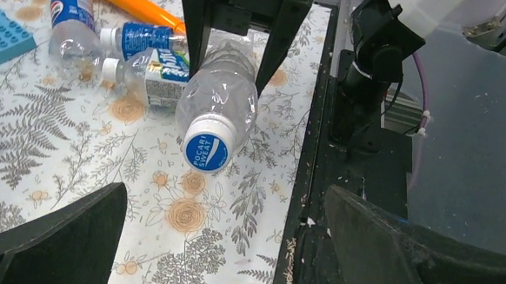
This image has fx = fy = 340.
Estimate how much forward motion is left before the fingertips draw even with the white bottle cap at (210, 139). Measure in inches. Digits only. -> 1.9
Estimate how much forward motion is left before the fingertips draw even with the labelled bottle at (130, 39). Measure in inches. Digits only. -> 12.6
left or right of the gripper, the labelled bottle at (130, 39)? -> left
I need to line up with the white bottle cap at (210, 139). How far sideways? Measure in inches. -> left 0.4
